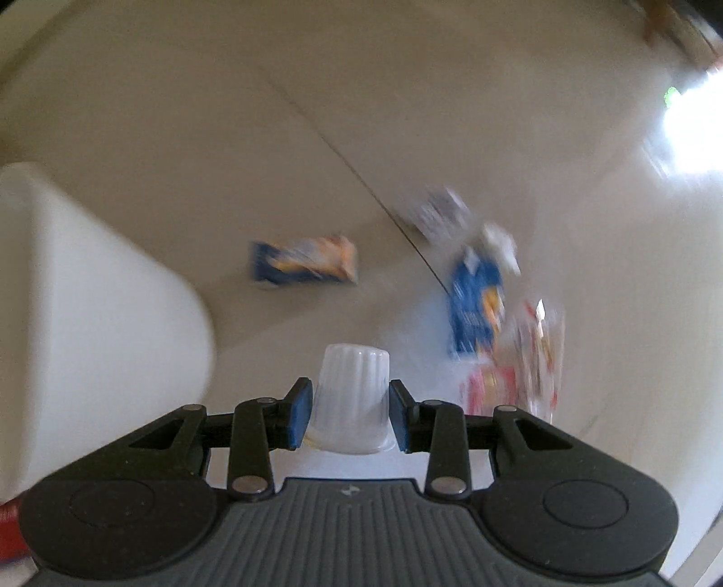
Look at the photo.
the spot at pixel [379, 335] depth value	356 millimeters
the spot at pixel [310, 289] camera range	366 millimeters
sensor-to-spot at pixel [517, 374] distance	326 millimeters
